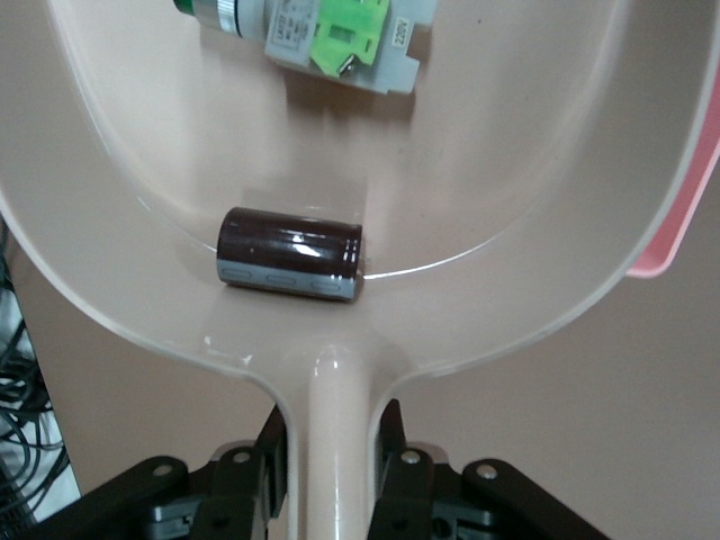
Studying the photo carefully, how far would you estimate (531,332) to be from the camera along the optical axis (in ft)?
0.485

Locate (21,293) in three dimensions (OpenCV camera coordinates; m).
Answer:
(-0.328, 0.017, 0.415)

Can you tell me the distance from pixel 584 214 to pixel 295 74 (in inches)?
4.92

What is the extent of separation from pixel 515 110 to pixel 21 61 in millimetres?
181

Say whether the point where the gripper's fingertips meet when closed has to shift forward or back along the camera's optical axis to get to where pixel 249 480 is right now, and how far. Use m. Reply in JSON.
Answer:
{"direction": "back", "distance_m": 0.059}

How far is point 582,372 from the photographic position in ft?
1.438

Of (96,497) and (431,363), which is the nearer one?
(96,497)

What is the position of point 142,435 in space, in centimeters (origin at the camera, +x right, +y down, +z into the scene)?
(-24.6, 17.9, 48.2)

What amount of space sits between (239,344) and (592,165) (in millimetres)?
148

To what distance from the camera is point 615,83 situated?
0.525 ft

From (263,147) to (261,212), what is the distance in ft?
0.094

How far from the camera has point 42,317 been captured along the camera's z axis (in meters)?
0.425

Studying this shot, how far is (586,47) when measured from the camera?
163 mm

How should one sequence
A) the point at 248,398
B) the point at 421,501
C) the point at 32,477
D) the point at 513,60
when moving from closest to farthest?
the point at 421,501
the point at 513,60
the point at 248,398
the point at 32,477

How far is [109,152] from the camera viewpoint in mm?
177

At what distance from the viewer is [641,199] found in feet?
0.480

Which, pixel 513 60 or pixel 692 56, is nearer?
pixel 692 56

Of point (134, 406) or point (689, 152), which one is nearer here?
point (689, 152)

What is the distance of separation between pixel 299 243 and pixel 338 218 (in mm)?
25

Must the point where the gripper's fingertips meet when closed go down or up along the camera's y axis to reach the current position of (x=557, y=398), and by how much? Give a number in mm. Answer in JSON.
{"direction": "down", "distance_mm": 67}

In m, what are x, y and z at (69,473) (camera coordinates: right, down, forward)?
(-0.354, 0.238, 0.520)

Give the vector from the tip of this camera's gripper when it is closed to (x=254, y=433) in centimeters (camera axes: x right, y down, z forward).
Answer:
(-10.9, 11.2, 31.1)

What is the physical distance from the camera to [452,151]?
0.602 ft

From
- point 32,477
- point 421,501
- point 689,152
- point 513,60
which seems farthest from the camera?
point 32,477

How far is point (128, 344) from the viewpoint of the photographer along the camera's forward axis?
43.6 centimetres

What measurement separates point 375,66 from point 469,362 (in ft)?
0.374

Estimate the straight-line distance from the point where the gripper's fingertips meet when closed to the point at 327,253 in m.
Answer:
0.071
